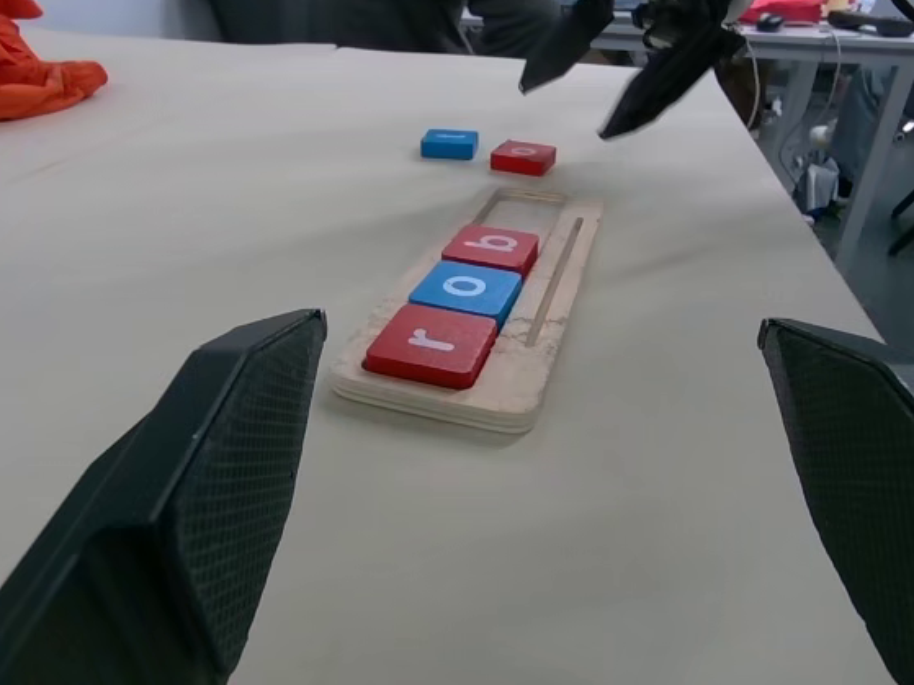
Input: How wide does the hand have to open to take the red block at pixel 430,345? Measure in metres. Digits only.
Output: 0.034
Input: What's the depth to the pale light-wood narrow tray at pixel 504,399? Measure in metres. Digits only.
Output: 0.179
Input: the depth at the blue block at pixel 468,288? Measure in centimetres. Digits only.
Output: 22.6
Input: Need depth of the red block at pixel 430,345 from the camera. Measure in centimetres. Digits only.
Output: 19.4
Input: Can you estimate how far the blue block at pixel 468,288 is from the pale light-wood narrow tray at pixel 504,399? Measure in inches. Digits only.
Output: 2.3
